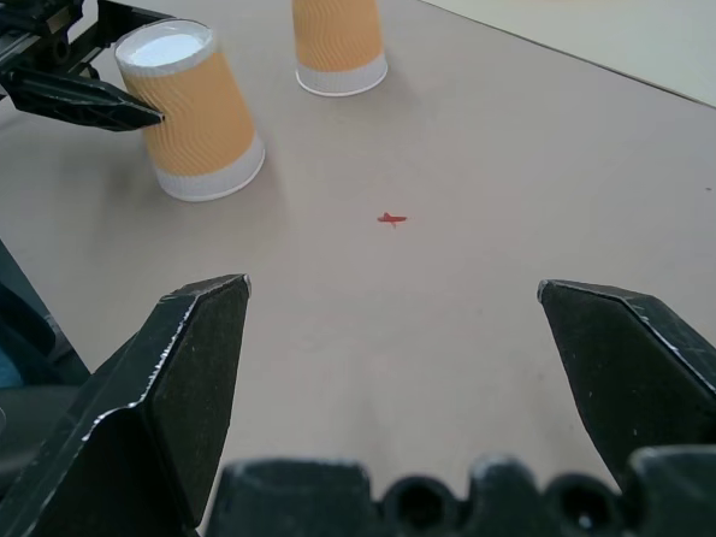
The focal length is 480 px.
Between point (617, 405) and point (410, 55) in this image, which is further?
point (410, 55)

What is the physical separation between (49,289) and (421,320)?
20.5 cm

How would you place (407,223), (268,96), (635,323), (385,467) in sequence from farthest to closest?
(268,96) → (407,223) → (385,467) → (635,323)

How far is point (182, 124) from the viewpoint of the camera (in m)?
0.271

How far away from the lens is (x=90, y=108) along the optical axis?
262 millimetres

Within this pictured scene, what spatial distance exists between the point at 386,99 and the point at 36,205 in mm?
250

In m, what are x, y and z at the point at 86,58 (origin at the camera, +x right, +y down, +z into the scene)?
(-0.184, -0.142, 0.318)

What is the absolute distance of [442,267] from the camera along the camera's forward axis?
0.255 meters

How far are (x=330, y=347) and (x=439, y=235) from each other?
92 mm

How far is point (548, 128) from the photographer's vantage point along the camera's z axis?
0.322m

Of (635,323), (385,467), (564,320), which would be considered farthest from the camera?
(385,467)

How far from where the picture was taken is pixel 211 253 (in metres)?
0.273

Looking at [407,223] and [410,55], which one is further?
[410,55]

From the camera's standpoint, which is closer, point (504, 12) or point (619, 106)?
point (619, 106)

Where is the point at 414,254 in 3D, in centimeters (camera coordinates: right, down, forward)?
(3.1, -0.8, 26.2)

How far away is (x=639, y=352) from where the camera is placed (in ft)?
0.234

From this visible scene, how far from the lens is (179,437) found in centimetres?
6.5

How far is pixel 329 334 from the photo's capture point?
0.234 m

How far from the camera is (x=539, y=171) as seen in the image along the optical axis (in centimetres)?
29.6

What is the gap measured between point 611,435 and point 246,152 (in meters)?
0.271

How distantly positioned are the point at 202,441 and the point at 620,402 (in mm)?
67

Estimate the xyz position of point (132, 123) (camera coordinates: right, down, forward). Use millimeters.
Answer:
(-127, -82, 267)

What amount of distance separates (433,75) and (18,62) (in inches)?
10.79
